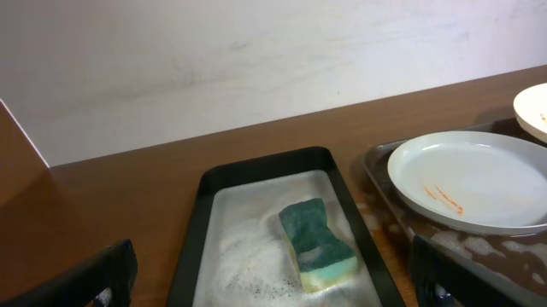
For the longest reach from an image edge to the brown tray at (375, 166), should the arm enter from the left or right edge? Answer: Left.
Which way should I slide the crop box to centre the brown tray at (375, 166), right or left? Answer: Right.
